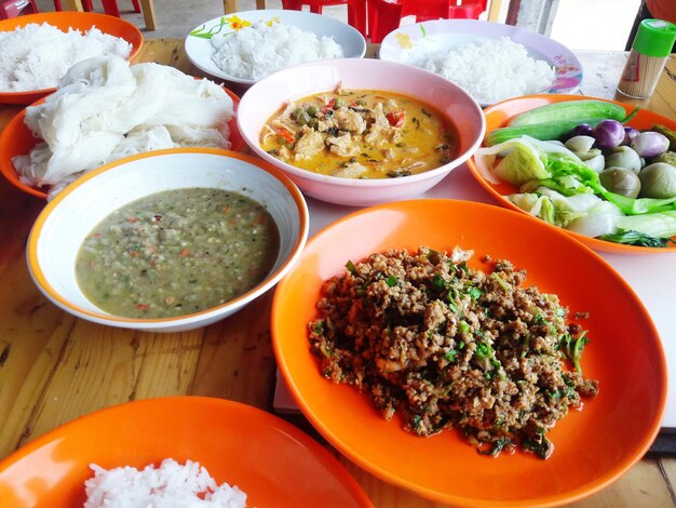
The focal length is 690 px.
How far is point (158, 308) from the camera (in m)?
0.41
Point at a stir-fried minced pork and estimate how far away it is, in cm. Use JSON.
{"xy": [454, 346], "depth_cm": 38.1}
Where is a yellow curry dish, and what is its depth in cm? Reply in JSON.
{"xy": [360, 134], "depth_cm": 55.6}
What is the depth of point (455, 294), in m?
0.40
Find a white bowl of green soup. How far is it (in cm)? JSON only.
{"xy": [167, 239], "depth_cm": 44.9}
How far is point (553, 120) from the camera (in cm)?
57.1
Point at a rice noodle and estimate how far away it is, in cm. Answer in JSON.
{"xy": [119, 118], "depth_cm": 50.9}
